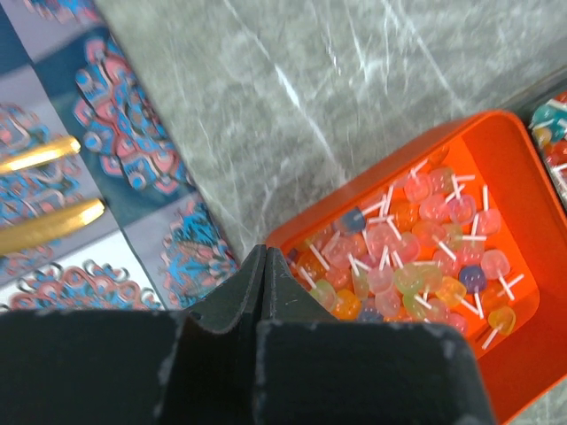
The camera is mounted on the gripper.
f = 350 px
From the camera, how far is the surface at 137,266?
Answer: 23.2cm.
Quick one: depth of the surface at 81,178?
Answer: Depth: 22.3cm.
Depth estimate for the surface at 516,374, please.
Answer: Depth: 25.3cm.
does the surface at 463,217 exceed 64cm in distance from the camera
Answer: No
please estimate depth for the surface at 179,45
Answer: Depth: 23.1cm.
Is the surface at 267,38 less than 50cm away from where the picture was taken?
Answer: Yes
